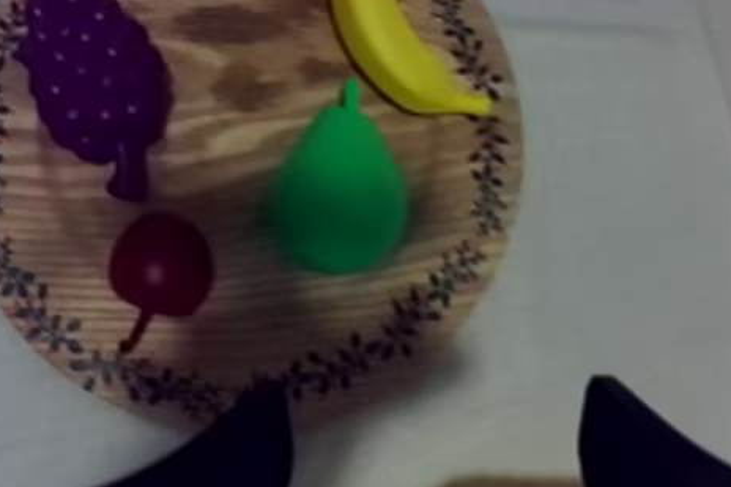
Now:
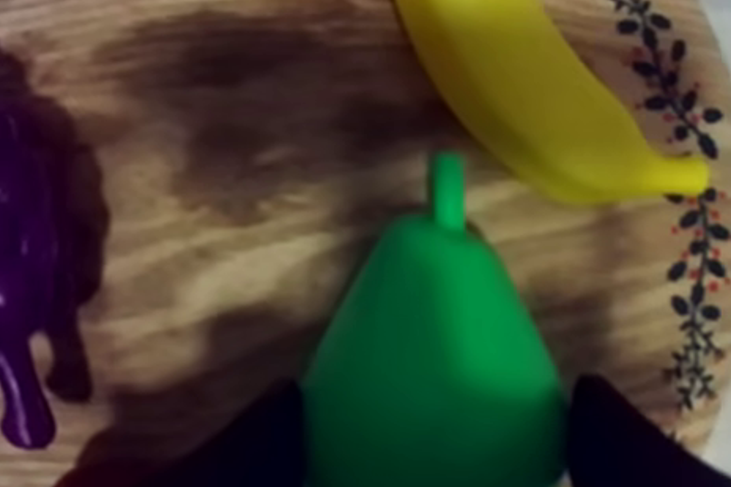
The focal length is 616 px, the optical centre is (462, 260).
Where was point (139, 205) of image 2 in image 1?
[192, 96]
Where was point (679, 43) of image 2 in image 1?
[479, 41]
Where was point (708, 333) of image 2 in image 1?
[495, 193]
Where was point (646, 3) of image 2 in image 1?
[461, 21]
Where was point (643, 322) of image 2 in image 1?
[455, 181]
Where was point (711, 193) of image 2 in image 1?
[495, 118]
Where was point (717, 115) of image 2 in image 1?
[500, 78]
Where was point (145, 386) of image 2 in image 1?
[179, 193]
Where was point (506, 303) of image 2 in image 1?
[379, 133]
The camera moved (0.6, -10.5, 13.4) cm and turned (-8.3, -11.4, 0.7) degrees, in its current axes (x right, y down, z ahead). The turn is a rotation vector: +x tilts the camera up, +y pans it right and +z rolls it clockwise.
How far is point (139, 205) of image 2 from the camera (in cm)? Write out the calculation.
Match in image 1: (192, 96)
Lens distortion: too large to triangulate
Depth by eye ~ 14.5 cm
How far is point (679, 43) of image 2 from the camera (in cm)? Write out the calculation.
Match in image 1: (479, 41)
Lens distortion: too large to triangulate
Depth by eye ~ 16.5 cm
